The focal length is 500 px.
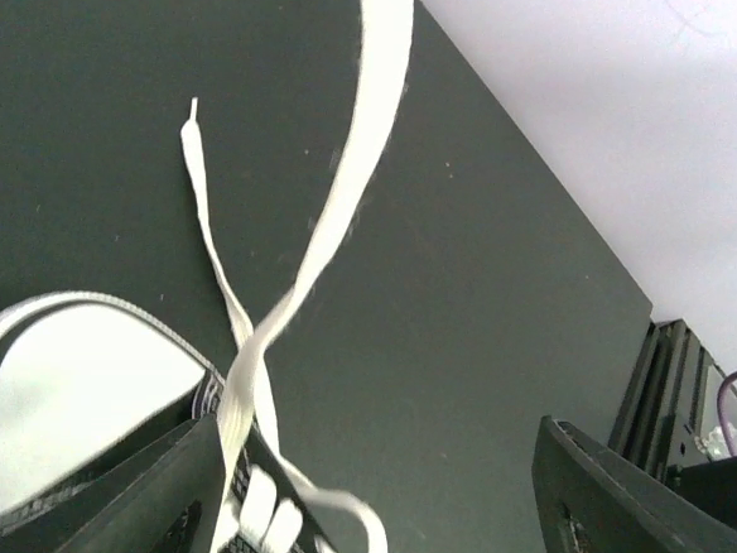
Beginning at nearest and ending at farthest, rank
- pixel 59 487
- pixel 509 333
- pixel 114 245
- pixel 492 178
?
1. pixel 59 487
2. pixel 114 245
3. pixel 509 333
4. pixel 492 178

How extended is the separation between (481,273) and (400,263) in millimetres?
91

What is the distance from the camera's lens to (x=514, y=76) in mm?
646

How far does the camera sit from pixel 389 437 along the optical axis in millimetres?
264

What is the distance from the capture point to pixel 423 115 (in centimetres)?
47.9

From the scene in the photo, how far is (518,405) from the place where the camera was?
34.6cm

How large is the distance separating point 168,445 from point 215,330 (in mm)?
160

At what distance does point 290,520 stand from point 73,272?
0.448 feet

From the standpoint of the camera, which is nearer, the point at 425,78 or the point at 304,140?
the point at 304,140

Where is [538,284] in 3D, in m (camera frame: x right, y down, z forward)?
(0.155, 0.007, 0.451)

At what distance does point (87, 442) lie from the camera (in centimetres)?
14.5

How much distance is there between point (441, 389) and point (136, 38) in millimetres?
282

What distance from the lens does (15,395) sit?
0.142m

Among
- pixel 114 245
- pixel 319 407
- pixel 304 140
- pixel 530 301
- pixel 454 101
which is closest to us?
pixel 114 245

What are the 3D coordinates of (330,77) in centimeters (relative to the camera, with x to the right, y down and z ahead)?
(-3.2, -16.5, 41.0)

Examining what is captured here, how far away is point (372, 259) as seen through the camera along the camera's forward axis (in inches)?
12.94

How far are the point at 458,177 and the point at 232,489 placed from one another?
368 millimetres

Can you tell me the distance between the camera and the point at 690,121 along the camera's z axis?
0.555 metres

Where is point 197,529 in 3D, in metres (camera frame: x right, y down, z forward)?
(-0.029, 0.043, 0.085)

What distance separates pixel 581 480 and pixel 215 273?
210mm

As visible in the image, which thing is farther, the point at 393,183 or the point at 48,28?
the point at 393,183

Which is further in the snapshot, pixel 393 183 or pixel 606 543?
pixel 393 183

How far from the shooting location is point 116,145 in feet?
0.826
